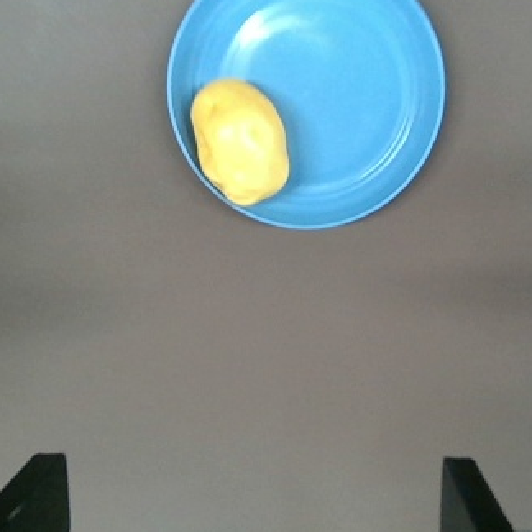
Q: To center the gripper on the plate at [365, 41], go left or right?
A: right
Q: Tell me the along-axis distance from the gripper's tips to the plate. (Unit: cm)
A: about 31.5 cm
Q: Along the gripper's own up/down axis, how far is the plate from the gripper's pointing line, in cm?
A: up: 16.8 cm
